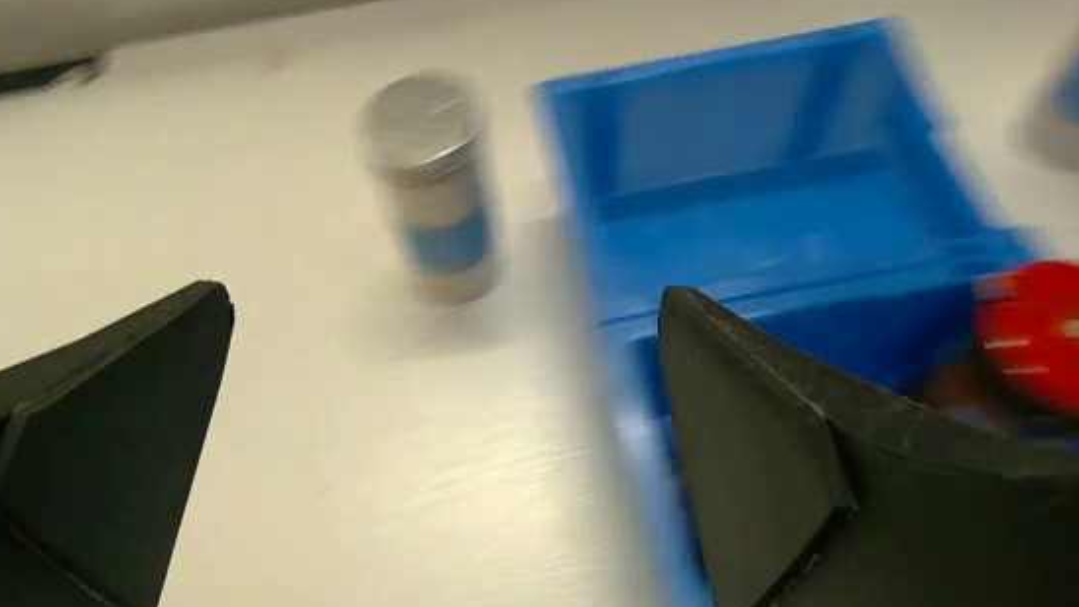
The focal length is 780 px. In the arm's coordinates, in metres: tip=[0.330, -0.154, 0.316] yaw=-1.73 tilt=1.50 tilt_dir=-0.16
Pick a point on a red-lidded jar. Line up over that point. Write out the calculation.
Red-lidded jar: at (1036, 369)
Going straight down, the gripper lands at: (504, 585)
Error right in the picture ≈ 0.208 m
Error up in the picture ≈ 0.048 m
Picture right, in the arm's axes = (cos(yaw), sin(yaw)) = (cos(-1.73), sin(-1.73)) = (-0.159, -0.987)
Picture up, in the arm's axes = (-sin(yaw), cos(yaw)) = (0.987, -0.159)
Move = error right * picture right + error up * picture up = 0.208 * (-0.159, -0.987) + 0.048 * (0.987, -0.159) = (0.014, -0.213) m
New position = tip + move = (0.330, -0.154) + (0.014, -0.213) = (0.344, -0.367) m
Distance to move = sqrt(0.014^2 + (-0.213)^2) = 0.213 m
Lined up already (within 0.02 m)? 0.213 >= 0.02, so no
